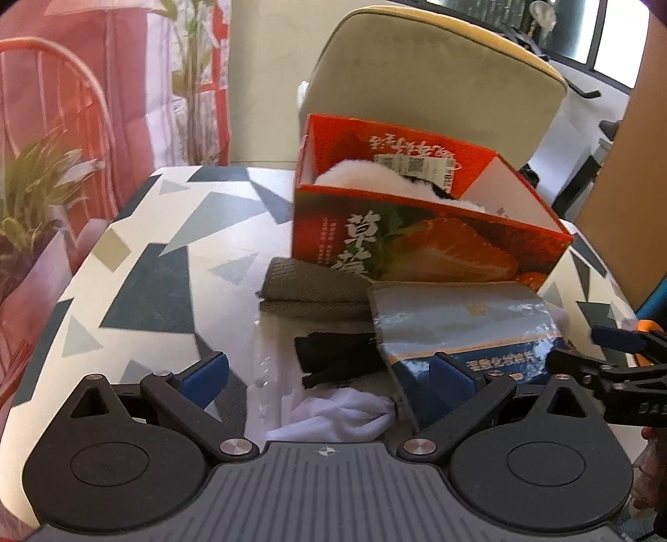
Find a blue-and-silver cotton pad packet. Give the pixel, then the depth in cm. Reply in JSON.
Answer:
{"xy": [467, 325], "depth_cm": 22.6}

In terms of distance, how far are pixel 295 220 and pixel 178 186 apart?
0.318m

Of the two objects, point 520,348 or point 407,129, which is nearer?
point 520,348

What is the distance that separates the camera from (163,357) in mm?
257

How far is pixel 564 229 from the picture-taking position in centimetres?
28.2

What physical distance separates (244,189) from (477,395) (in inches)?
18.58

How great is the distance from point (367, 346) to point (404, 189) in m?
0.192

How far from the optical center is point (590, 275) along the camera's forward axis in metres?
0.451

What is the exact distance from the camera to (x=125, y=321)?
27.6 cm

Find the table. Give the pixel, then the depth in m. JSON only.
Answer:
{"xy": [146, 271], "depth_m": 0.327}

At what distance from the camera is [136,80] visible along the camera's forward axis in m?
0.350

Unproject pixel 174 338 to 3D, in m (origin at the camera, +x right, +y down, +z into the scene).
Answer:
(-0.149, 0.056, 0.274)

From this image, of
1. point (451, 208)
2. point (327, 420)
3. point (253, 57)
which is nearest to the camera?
point (327, 420)

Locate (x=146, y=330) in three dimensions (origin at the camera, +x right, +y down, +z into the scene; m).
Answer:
(-0.183, 0.050, 0.272)

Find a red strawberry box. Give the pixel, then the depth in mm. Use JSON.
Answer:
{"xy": [417, 250], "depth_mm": 287}

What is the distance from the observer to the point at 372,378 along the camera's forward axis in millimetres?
231

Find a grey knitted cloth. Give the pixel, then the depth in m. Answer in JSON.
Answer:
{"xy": [309, 292], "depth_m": 0.284}

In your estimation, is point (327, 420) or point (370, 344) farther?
point (370, 344)

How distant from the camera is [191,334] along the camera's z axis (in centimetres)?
28.0

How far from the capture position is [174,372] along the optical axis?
249mm

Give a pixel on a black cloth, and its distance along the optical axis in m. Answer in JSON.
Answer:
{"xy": [334, 355], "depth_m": 0.227}

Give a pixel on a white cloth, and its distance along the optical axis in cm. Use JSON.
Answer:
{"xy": [342, 417], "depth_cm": 19.4}

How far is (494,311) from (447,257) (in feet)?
0.250
